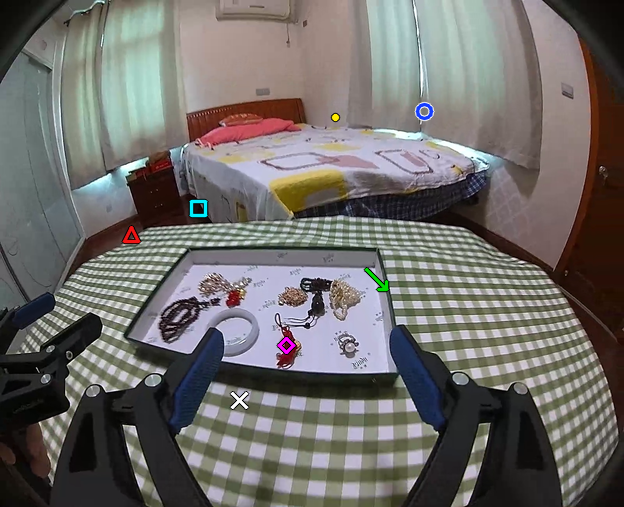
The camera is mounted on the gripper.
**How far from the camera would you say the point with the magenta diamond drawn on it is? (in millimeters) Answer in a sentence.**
It's about 255 mm away.

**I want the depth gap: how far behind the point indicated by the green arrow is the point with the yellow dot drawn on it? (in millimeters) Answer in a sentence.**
My estimate is 1846 mm.

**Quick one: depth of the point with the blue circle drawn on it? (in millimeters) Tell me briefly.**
About 1293 mm from the camera.

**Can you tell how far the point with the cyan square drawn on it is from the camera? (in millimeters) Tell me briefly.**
About 2065 mm.

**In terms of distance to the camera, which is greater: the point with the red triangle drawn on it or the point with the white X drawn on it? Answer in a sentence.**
The point with the red triangle drawn on it is farther.

